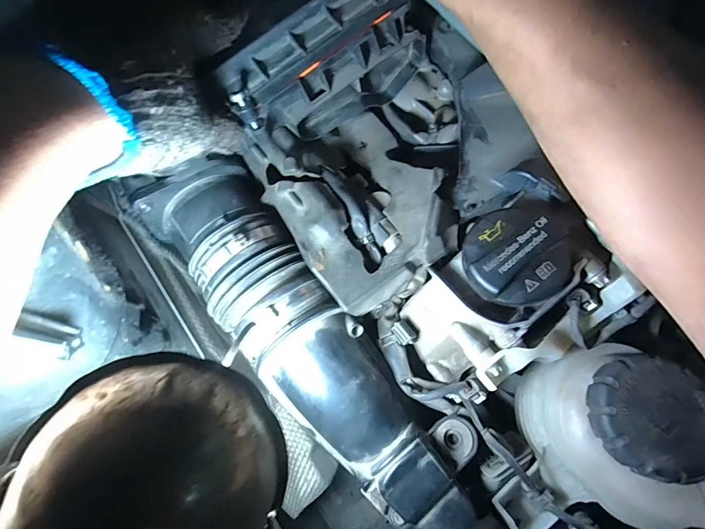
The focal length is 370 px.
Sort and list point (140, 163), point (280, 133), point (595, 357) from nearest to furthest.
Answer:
point (140, 163) < point (595, 357) < point (280, 133)

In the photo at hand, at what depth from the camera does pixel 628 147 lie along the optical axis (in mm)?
175

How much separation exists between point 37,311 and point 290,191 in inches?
6.36

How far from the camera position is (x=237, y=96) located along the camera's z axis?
9.13 inches

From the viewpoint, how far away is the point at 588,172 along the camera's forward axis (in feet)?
0.642

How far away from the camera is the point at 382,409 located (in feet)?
0.787

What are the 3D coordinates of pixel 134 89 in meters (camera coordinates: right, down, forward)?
(-0.083, -0.066, 0.141)

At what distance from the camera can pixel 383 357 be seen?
0.265m

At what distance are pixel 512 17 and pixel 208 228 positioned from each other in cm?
21.6

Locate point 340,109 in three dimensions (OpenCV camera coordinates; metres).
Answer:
(-0.010, -0.127, 0.306)

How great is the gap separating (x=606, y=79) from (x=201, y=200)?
24.2cm

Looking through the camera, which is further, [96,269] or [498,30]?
[96,269]

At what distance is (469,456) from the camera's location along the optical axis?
25.1 cm

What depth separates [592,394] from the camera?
0.742ft

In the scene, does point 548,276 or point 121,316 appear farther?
point 121,316

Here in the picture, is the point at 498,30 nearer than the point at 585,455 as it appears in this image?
Yes

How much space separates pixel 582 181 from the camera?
7.92 inches

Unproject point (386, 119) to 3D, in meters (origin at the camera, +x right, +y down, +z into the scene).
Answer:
(0.030, -0.126, 0.325)

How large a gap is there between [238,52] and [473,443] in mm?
303

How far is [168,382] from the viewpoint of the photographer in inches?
4.64

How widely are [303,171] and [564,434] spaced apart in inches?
9.83

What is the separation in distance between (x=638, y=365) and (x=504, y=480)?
12.1 centimetres

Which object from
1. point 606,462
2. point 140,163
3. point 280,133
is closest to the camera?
point 140,163
